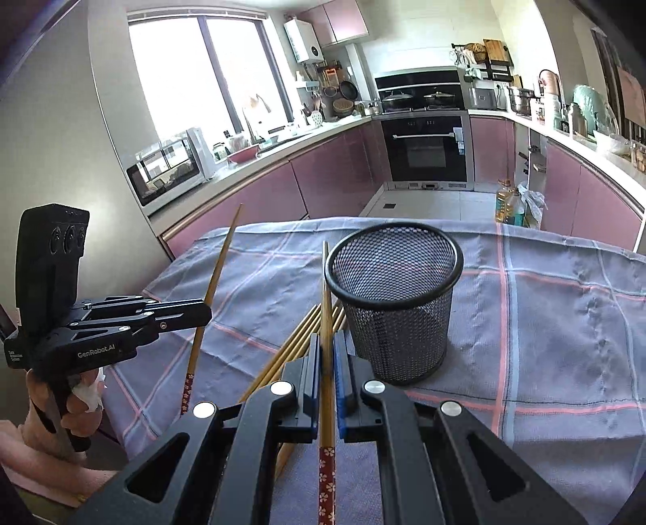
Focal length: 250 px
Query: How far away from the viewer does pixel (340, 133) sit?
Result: approximately 153.1 cm
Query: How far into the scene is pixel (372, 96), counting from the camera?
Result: approximately 216.1 cm
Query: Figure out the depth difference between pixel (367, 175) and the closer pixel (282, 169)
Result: approximately 94.4 cm
